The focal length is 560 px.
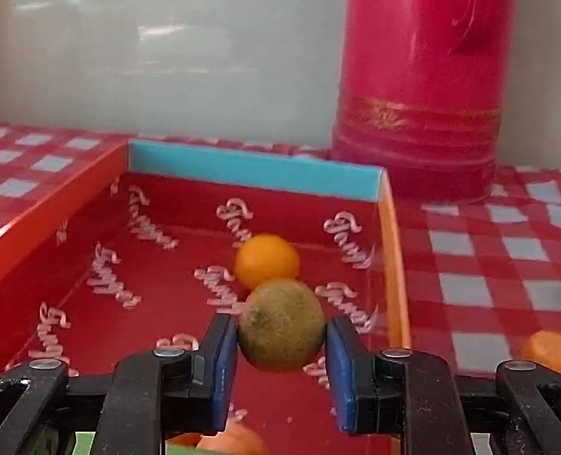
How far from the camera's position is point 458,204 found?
1.473 ft

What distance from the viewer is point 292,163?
34.7 centimetres

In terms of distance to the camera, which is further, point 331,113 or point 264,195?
point 331,113

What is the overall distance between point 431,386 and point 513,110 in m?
0.543

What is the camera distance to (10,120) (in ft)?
2.080

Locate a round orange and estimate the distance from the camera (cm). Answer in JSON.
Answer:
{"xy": [266, 261], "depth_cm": 29.2}

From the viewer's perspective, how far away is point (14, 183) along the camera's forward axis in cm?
42.7

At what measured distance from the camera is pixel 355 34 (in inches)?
17.33

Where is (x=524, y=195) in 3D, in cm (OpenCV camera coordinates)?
(21.9, -2.6, 47.3)

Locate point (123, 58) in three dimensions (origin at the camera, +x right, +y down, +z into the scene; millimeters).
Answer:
(-176, -187, 590)

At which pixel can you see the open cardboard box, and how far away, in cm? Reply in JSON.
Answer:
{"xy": [20, 268], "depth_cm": 24.0}

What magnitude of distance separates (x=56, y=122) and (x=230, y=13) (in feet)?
0.809

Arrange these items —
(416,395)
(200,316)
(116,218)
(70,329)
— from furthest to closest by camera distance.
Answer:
(116,218)
(200,316)
(70,329)
(416,395)

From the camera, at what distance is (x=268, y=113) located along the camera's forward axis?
595mm

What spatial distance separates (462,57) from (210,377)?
0.374 metres

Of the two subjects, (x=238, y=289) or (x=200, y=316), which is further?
(x=238, y=289)

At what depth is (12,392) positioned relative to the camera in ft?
0.282

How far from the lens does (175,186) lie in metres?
0.360

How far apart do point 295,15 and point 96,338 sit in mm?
413

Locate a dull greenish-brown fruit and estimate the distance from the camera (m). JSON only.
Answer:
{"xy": [282, 325], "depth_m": 0.129}
